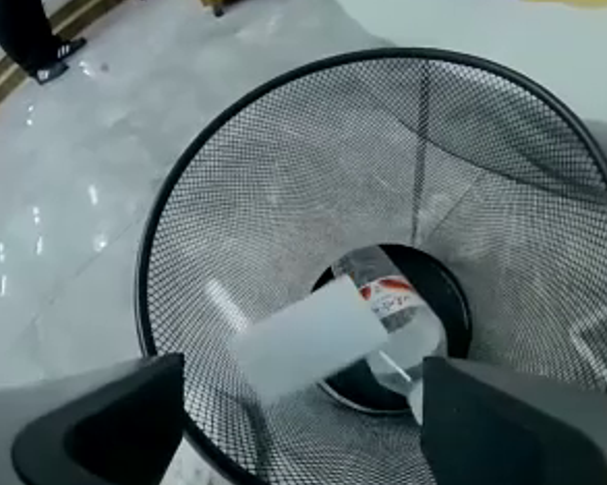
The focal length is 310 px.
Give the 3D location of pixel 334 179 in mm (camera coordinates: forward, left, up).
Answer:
(456, -46, 94)

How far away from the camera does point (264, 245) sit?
1.431 ft

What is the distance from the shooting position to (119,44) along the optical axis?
1.080 metres

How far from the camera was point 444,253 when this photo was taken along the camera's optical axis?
367 millimetres

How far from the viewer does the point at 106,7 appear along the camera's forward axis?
1.554 metres

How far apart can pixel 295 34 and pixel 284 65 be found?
143 millimetres

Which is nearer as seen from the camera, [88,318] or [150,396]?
[150,396]

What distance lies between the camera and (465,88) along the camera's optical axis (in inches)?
6.30

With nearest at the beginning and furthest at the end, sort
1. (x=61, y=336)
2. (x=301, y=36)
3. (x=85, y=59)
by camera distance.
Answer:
(x=61, y=336) < (x=301, y=36) < (x=85, y=59)

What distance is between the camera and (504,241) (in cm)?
35.3

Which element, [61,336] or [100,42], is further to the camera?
[100,42]

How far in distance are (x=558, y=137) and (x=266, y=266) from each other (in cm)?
35.4

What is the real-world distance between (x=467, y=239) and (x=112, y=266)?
1.823 feet

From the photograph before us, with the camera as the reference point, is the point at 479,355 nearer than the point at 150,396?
No

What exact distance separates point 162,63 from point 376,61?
927 mm

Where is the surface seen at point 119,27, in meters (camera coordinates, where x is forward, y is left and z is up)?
(1.231, 0.948, 1.074)

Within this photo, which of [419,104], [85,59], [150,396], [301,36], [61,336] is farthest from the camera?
[85,59]

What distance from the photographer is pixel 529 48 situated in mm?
263

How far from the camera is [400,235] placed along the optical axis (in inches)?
15.35

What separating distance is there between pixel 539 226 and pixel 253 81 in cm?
60.5

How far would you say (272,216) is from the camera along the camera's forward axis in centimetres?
45.4

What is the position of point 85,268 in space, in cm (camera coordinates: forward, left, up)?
(51.8, 40.6, -5.6)

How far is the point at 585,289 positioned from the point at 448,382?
375 millimetres
